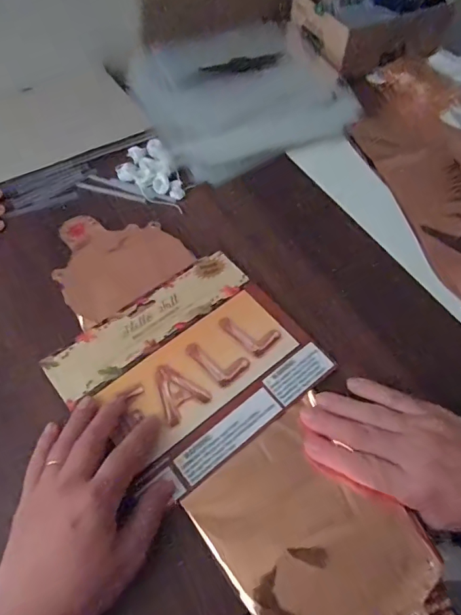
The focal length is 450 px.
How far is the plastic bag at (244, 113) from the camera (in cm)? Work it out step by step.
Endpoints: (152, 129), (320, 60)
Actual size ≈ 22.6 cm
Apparent size = √((320 - 152)² + (129 - 60)²) = 182 px
Depth = focal length · actual size / apparent size = 450 · 22.6 / 182 = 55.9 cm
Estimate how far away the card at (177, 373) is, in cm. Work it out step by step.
Endpoints: (135, 495), (323, 350)
Actual size ≈ 20.0 cm
Apparent size = √((323 - 135)² + (495 - 350)²) = 237 px
Depth = focal length · actual size / apparent size = 450 · 20.0 / 237 = 38.0 cm
